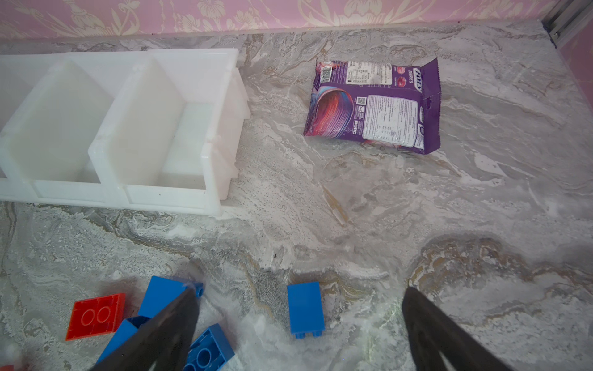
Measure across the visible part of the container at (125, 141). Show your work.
Physical span ≈ 18.7 cm
Opposite edges: (125, 52), (125, 208)
Span in pixels = 208 − 52 = 156 px
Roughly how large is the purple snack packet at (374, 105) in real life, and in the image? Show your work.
Physical span ≈ 16.0 cm
Opposite edges: (309, 104), (439, 106)
Span in pixels = √((439 − 309)² + (106 − 104)²) = 130 px
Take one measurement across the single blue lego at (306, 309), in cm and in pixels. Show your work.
Physical span ≈ 3.1 cm
Opposite edges: (289, 312), (322, 308)
Span in pixels = √((322 − 289)² + (312 − 308)²) = 33 px
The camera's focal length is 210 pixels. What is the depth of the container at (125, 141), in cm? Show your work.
Depth = focal length × physical span / span in pixels = 210 × 18.7 / 156 = 25.2 cm
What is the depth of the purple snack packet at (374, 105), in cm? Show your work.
Depth = focal length × physical span / span in pixels = 210 × 16.0 / 130 = 25.8 cm
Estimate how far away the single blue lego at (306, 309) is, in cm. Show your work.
Depth = focal length × physical span / span in pixels = 210 × 3.1 / 33 = 19.7 cm
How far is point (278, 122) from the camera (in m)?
0.301
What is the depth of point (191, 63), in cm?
26.0
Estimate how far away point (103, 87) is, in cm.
31.0
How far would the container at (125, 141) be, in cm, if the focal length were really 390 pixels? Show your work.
Depth = focal length × physical span / span in pixels = 390 × 18.7 / 156 = 46.8 cm
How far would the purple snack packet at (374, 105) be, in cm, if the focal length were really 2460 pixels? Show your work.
Depth = focal length × physical span / span in pixels = 2460 × 16.0 / 130 = 302.8 cm
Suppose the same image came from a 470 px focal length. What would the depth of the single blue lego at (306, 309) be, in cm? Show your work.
Depth = focal length × physical span / span in pixels = 470 × 3.1 / 33 = 44.2 cm
